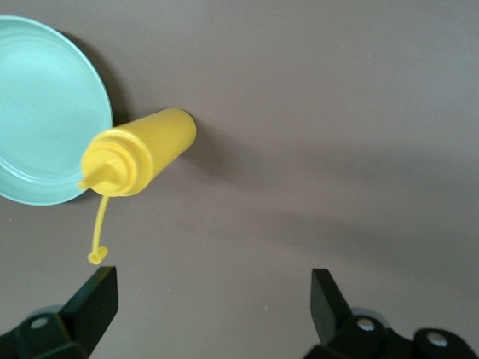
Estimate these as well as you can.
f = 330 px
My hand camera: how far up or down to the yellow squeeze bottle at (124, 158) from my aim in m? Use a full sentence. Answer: In the end effector frame, the vertical misalignment between the approach axis and the yellow squeeze bottle is 0.053 m up.
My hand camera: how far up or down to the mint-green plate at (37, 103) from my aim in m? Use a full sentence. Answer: In the end effector frame, the vertical misalignment between the approach axis and the mint-green plate is 0.094 m up.
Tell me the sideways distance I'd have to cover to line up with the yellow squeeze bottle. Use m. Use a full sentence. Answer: To line the gripper up with the yellow squeeze bottle, it needs to move 0.061 m left.
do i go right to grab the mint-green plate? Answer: No.
